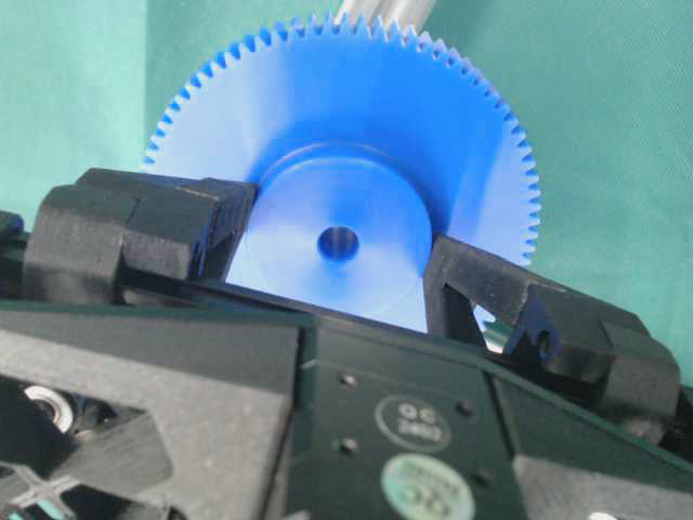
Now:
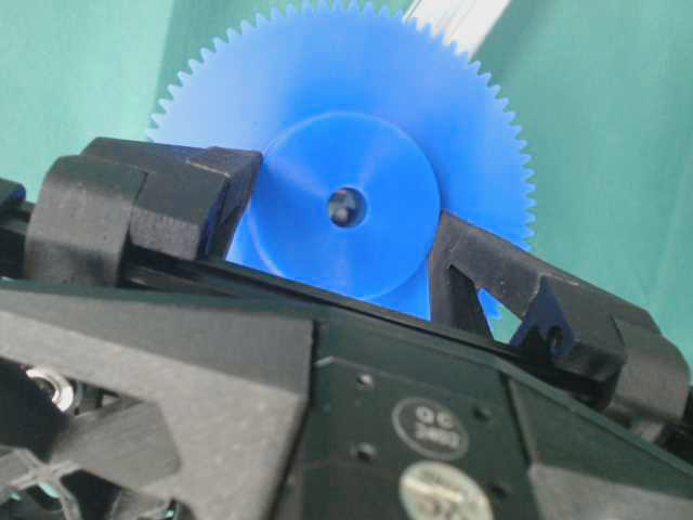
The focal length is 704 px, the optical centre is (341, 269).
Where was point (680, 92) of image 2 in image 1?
out of view
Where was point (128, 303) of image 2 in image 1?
moved
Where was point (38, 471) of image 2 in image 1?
moved
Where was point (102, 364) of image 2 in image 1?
moved
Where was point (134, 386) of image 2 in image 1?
moved
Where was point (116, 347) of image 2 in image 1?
moved
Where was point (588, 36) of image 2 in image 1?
out of view
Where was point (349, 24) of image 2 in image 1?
out of view
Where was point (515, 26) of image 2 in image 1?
out of view
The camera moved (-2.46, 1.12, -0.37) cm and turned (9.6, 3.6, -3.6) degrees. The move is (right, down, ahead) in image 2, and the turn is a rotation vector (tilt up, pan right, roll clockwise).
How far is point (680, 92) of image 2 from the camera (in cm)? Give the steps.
Same point in image 1: out of view, so can't triangulate
Depth by eye ~ 29.9 cm
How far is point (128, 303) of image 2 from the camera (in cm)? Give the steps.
Same point in image 1: it moved, so can't triangulate
Depth by eye ~ 9.7 cm
